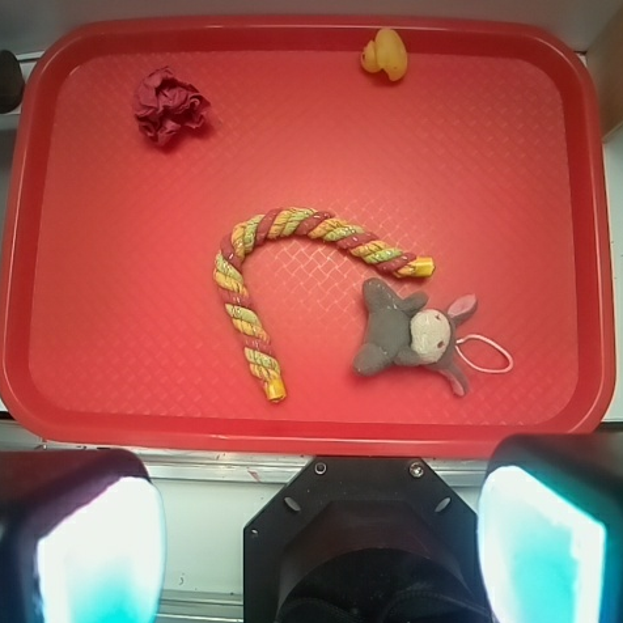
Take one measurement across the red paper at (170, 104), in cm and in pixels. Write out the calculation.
Real size ≈ 4.7 cm
Edges: (142, 133), (190, 85)
Size in pixels = sqrt((190 - 142)^2 + (133 - 85)^2) = 68 px
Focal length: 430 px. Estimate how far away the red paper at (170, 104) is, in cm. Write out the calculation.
Depth = focal length * real size / size in pixels = 430 * 4.7 / 68 = 29.7 cm
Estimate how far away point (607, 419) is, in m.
0.284
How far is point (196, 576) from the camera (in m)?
0.281
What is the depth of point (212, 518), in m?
0.284
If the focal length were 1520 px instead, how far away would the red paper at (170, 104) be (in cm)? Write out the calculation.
Depth = focal length * real size / size in pixels = 1520 * 4.7 / 68 = 105.1 cm
